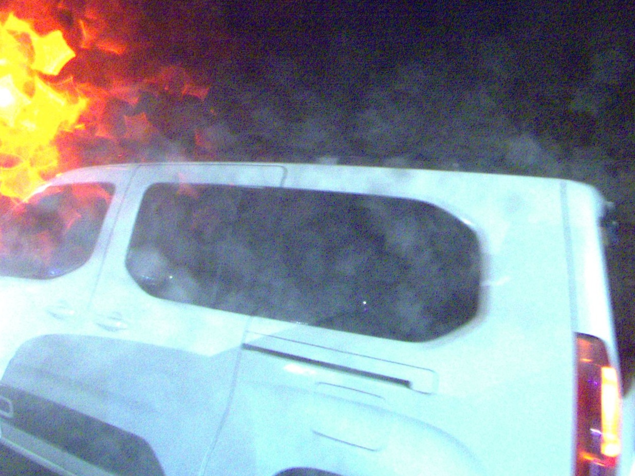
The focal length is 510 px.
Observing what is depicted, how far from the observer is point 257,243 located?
2.02 meters

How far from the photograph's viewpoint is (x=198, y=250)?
2.24 meters

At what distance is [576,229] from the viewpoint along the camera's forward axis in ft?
4.82

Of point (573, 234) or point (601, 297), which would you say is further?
point (573, 234)

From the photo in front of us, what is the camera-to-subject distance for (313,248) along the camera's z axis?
1881 mm

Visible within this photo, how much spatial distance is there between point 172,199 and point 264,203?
0.50 metres

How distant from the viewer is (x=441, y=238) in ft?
5.47

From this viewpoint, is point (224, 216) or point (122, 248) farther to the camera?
point (122, 248)

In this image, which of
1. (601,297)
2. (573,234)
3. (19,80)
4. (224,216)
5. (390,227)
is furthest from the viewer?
(19,80)

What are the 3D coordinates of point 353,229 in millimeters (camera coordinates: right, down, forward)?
(129, -29, 1847)

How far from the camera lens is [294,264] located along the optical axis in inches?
73.0

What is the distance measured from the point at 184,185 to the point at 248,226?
1.53ft

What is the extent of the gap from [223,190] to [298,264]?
0.51 metres

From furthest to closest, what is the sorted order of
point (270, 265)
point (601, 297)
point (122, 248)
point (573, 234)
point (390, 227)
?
point (122, 248)
point (270, 265)
point (390, 227)
point (573, 234)
point (601, 297)

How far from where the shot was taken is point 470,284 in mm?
1513

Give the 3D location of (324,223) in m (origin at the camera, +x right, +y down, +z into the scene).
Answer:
(0.02, -0.05, 1.92)

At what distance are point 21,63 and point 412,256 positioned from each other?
9.83 metres

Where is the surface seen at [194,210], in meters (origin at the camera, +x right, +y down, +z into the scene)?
(-0.54, -0.12, 2.25)

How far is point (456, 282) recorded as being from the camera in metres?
1.59

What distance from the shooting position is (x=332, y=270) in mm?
1944

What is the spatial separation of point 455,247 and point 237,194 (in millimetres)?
965

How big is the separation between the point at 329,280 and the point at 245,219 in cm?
43

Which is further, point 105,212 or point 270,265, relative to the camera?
point 105,212
